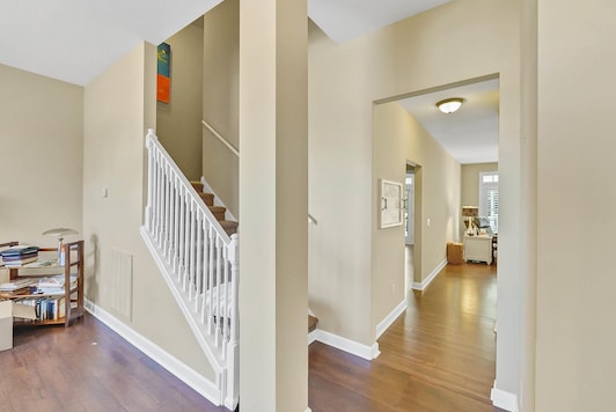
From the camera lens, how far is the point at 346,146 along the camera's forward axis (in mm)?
2490

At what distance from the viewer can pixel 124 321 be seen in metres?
2.70

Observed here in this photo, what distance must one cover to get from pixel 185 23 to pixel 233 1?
6.02 feet

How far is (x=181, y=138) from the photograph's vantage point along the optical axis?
13.3 ft

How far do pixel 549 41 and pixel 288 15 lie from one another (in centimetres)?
117

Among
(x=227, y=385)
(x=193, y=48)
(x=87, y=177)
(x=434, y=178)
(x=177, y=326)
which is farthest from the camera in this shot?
(x=434, y=178)

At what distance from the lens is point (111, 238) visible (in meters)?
2.89

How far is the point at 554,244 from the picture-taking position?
0.86 m

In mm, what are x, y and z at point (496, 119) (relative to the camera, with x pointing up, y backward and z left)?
(1262, -3785, -2752)

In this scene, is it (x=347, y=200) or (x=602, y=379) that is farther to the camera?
(x=347, y=200)

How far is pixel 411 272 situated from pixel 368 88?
401cm

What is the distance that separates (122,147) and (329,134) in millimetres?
2094

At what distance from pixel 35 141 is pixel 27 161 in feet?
0.80

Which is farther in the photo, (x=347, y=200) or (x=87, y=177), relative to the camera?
(x=87, y=177)

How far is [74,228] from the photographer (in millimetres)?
3424

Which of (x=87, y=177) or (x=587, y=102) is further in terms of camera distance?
(x=87, y=177)

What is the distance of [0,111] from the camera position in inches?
117

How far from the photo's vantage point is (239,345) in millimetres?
1733

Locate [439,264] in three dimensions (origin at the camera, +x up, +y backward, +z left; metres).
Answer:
(-1.23, -5.57, -2.80)

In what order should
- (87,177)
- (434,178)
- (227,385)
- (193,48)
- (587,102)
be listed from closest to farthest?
1. (587,102)
2. (227,385)
3. (87,177)
4. (193,48)
5. (434,178)

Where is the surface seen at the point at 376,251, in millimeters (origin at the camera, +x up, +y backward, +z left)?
(-453, -2646, -695)

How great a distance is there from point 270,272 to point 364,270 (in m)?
1.28

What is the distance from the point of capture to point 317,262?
2.75 m
